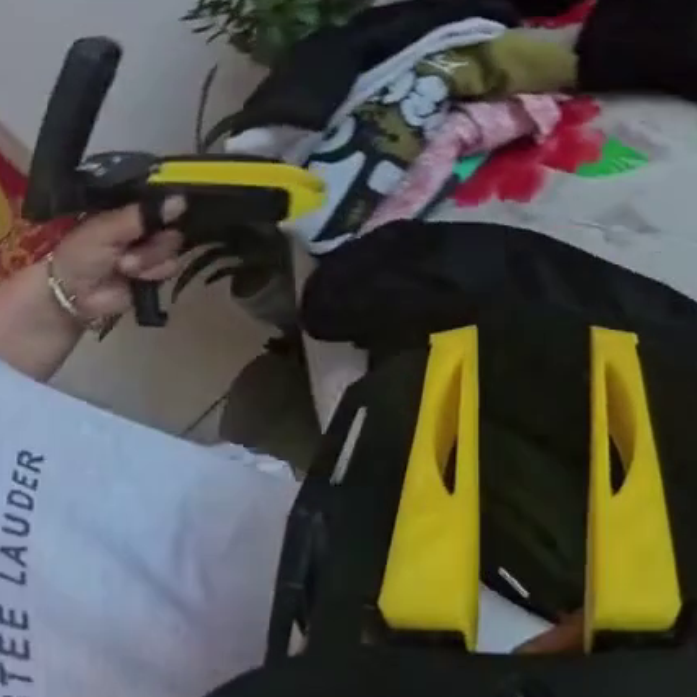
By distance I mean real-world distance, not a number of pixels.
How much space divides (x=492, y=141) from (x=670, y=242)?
226 mm

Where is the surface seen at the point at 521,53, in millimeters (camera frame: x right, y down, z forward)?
(157, -308, 392)

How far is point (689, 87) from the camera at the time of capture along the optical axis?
0.332m

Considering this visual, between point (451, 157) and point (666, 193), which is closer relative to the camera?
point (666, 193)

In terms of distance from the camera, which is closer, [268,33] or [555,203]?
[555,203]

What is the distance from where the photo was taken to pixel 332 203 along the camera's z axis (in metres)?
0.433

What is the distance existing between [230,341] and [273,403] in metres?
0.327

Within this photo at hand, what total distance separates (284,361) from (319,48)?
3.227 ft

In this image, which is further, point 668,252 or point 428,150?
point 428,150

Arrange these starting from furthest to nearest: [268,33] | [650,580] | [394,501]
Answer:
[268,33] → [394,501] → [650,580]

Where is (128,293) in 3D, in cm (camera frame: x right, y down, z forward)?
(-14.7, -3.5, 29.6)

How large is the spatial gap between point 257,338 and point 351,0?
1081 millimetres

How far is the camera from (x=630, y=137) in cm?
36.6

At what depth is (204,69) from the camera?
38.34 inches

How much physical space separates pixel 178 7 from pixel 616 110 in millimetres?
965

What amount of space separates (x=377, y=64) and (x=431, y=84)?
0.054 metres

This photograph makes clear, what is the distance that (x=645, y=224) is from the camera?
314 mm

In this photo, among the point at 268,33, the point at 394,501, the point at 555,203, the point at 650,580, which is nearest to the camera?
the point at 650,580

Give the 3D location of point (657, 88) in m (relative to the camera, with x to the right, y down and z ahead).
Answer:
(0.309, -0.289, 0.366)

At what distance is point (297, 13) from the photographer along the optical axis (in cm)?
52.6

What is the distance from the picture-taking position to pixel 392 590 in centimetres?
6.4

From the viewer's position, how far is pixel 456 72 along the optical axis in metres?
0.391

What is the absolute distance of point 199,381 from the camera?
1560 mm
